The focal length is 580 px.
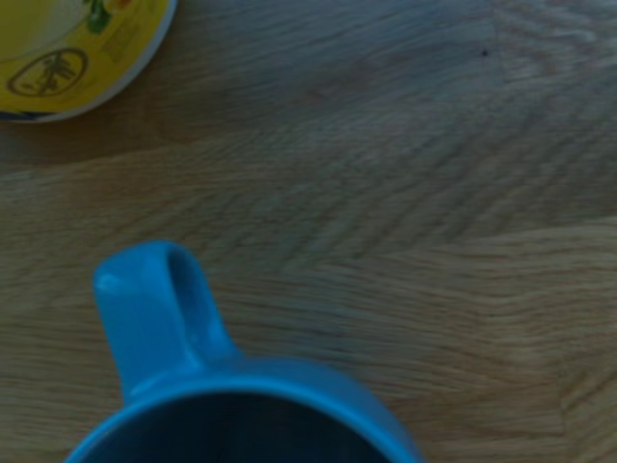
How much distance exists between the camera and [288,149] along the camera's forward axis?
0.686 feet

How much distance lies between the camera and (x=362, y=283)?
20.6 cm

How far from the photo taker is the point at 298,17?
20.9cm

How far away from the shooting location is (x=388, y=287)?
0.205m

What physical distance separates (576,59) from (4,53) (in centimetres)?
18.0

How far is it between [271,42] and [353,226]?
7.3 cm

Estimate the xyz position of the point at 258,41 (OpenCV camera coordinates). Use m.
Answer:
(-0.021, -0.070, 0.210)

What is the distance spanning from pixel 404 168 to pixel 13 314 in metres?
0.153

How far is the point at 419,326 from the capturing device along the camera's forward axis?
0.204 meters

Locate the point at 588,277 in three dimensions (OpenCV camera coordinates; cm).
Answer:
(9.3, 1.5, 20.0)

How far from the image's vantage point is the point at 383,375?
0.205 meters

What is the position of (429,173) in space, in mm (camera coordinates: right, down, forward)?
(40, -22, 205)

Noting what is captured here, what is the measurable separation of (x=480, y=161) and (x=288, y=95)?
72 millimetres

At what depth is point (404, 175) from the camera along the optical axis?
0.206 metres

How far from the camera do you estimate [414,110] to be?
20.6 cm

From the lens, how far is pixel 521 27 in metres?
0.203

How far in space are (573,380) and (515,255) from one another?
4.7 cm
